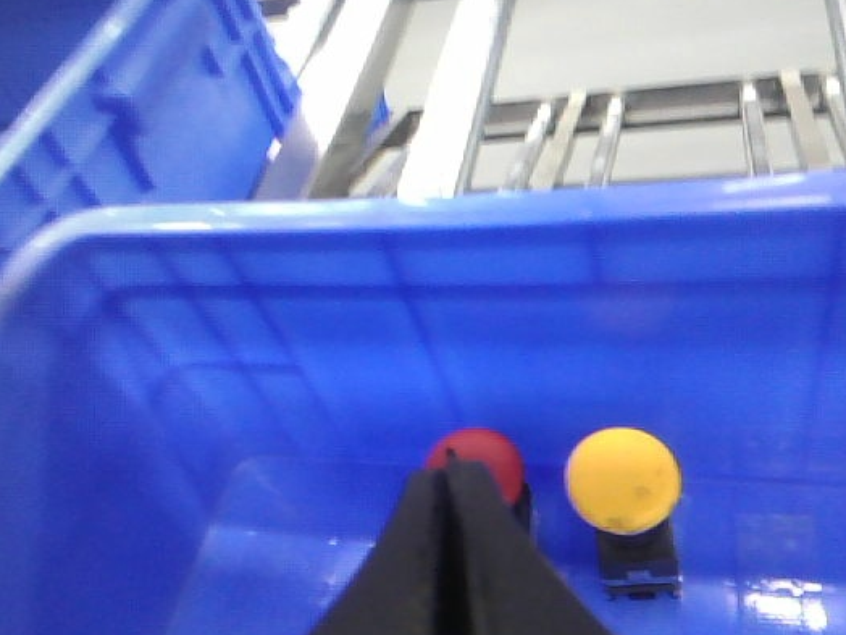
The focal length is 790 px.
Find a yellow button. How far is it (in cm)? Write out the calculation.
Location: (622, 472)
Edge pixels: (565, 481), (680, 481)
Apparent size = 680 - 565 = 115 px
Actual size ≈ 3.9 cm
Distance = focal length × actual size / apparent size = 790 × 3.9 / 115 = 26.8 cm
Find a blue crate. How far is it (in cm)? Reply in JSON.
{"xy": [181, 416], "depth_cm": 37.2}
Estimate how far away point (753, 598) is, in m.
0.316
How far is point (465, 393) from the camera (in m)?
0.332
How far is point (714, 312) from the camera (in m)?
0.268
